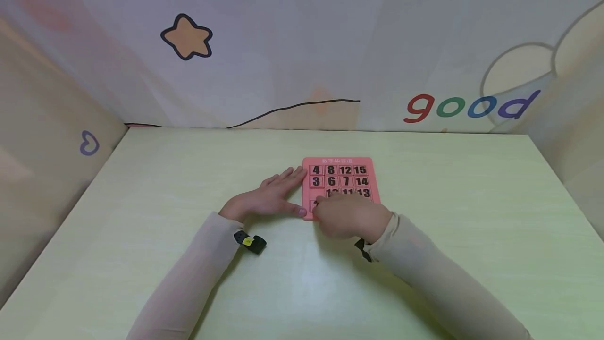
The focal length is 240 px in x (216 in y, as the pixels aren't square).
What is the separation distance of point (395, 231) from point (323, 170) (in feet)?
0.839

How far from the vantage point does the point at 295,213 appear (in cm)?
45.3

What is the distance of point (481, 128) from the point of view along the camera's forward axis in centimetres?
58.6

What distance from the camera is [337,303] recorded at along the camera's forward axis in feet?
1.240

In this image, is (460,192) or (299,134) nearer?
(460,192)

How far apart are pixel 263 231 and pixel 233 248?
82 mm

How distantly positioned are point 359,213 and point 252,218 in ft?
0.741

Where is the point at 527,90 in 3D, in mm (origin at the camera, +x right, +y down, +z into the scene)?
(471, -183, 498)

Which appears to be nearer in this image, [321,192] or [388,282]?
[388,282]

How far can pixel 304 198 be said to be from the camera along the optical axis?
49.0 centimetres

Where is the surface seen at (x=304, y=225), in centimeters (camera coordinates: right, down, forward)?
(1.2, 11.6, 46.1)

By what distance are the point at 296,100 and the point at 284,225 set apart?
32.1 cm

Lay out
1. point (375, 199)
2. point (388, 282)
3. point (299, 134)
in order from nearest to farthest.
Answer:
point (388, 282) < point (375, 199) < point (299, 134)

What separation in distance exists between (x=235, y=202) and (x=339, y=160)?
25.5 centimetres

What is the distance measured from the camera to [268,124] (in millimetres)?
623

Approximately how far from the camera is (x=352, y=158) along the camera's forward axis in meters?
0.546

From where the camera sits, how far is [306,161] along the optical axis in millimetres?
544

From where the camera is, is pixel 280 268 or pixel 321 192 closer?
pixel 280 268

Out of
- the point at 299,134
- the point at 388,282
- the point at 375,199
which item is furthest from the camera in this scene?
the point at 299,134

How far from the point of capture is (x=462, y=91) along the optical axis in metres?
0.518

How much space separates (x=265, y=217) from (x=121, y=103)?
0.525 metres

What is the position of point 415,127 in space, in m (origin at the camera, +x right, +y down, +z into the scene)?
(0.286, -0.118, 0.589)

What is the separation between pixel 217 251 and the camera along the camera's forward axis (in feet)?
1.184
